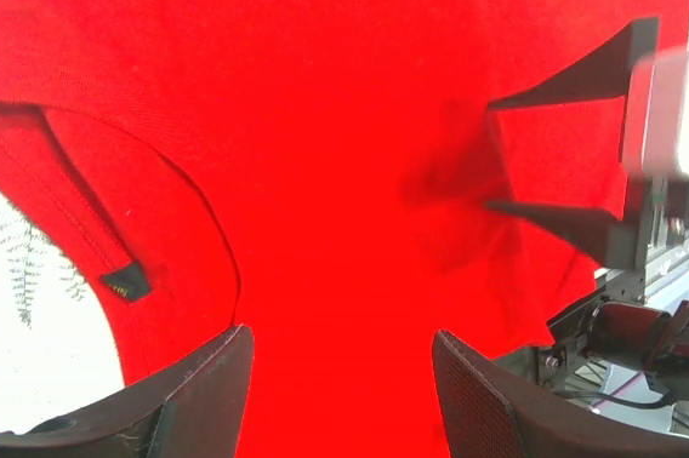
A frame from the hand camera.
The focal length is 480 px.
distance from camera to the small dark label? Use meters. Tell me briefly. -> Estimated at 0.216 metres.
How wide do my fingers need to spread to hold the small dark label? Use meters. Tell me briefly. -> Best guess: 0.015 metres.
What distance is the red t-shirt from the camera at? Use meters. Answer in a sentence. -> I'd say 0.268 metres.
